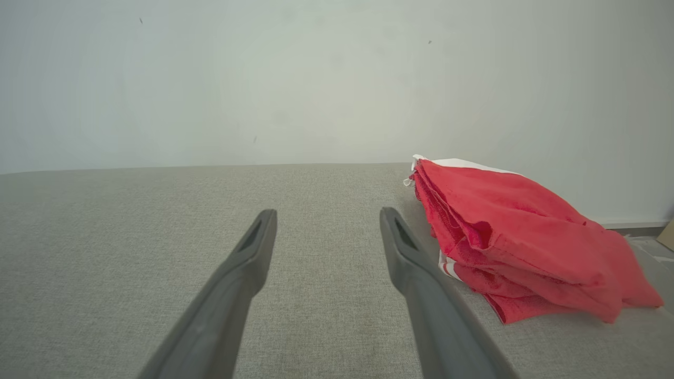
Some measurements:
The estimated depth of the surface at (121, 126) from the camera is 58.5 centimetres.
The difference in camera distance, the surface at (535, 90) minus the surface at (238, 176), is 16.0 centimetres.
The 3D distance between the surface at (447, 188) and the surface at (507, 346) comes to 13.8 centimetres.
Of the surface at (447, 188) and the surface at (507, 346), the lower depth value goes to the surface at (507, 346).
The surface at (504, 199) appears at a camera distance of 25.4 centimetres.
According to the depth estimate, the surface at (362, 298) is 22.6 centimetres from the camera.
